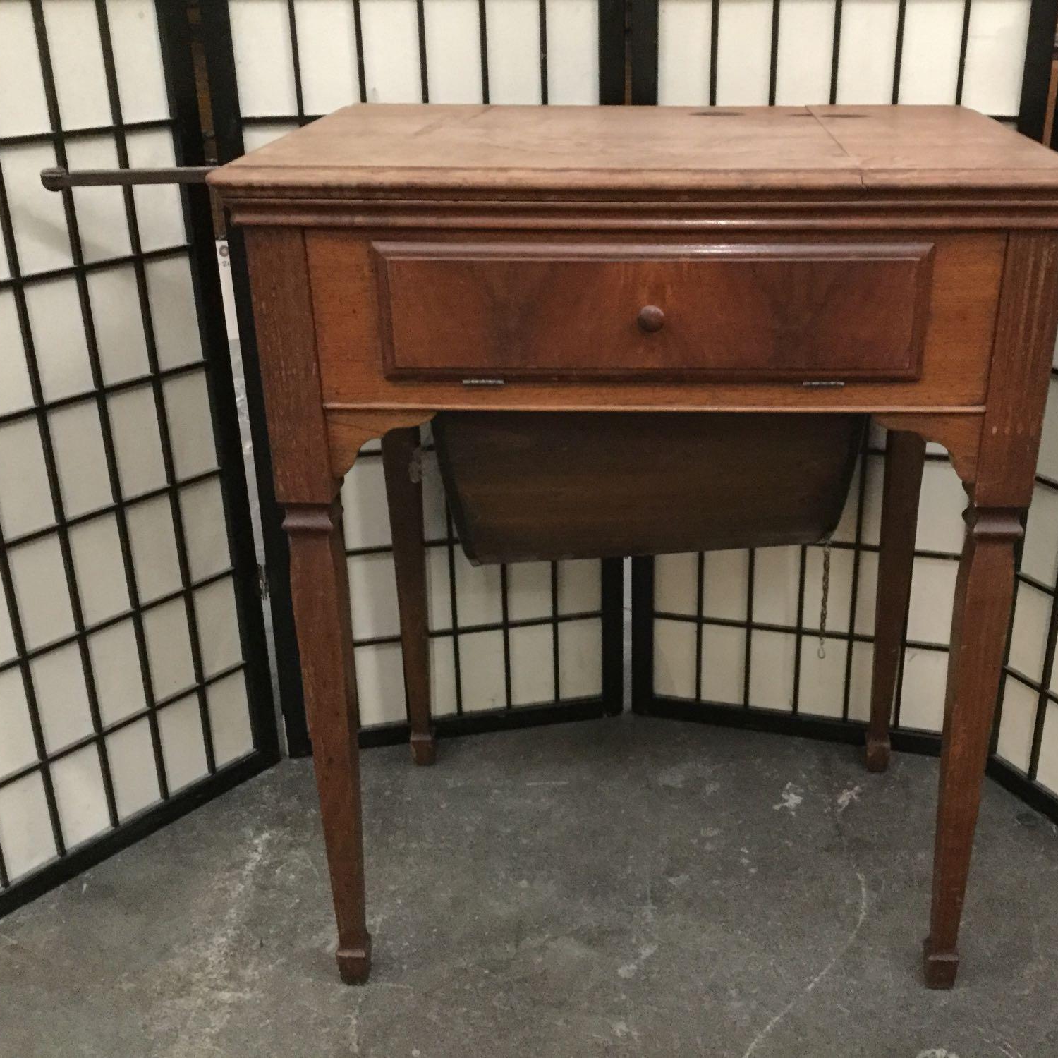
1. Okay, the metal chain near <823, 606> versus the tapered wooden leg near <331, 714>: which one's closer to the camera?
tapered wooden leg
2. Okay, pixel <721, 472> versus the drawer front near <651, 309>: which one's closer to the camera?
drawer front near <651, 309>
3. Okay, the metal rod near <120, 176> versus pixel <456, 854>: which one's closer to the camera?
metal rod near <120, 176>
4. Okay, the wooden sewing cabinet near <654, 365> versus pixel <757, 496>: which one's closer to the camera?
wooden sewing cabinet near <654, 365>
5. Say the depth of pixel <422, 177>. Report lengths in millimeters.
1184
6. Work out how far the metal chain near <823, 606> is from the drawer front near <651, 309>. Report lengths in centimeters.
57.4
